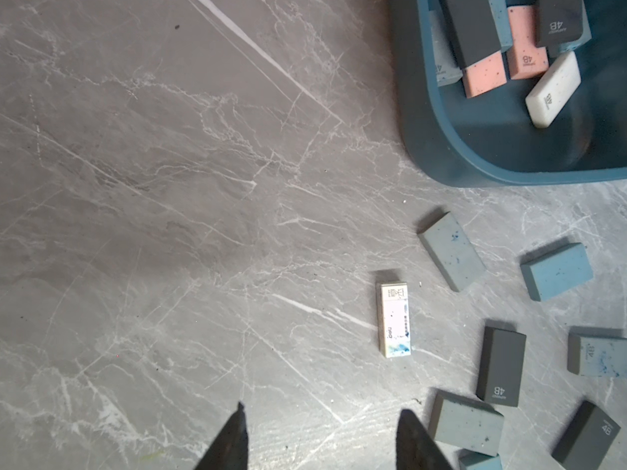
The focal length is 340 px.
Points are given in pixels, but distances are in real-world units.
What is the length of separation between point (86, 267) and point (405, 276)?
194 mm

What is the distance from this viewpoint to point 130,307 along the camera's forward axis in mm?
200

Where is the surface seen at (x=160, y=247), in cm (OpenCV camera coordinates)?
(-9.1, 0.7, 20.4)

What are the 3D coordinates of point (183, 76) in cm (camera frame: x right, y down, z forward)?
(-8.0, -9.2, 21.3)

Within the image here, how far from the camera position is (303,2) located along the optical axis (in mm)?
225

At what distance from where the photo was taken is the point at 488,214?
23.0 cm

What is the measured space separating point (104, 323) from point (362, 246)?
6.27 inches

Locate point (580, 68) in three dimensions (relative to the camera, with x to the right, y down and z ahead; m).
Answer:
(0.192, -0.112, 0.235)

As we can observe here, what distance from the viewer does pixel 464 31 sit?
20.4 cm

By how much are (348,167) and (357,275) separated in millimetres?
66

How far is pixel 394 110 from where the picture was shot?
0.743 ft

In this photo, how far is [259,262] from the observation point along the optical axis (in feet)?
0.689

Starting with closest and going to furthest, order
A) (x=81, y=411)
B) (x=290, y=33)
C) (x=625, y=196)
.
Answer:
(x=81, y=411) < (x=290, y=33) < (x=625, y=196)

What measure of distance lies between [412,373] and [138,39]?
10.32 inches

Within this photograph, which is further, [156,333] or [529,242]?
[529,242]

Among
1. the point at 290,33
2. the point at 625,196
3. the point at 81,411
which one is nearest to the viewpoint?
the point at 81,411

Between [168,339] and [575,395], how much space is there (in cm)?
27.7

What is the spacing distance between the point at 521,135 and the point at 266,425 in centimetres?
24.8

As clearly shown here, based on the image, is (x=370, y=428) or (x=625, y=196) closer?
(x=370, y=428)

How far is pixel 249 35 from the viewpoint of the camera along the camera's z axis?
219mm

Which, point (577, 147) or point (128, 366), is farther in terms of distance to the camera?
point (577, 147)

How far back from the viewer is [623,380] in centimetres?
23.4

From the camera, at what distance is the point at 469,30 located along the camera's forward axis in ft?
0.668
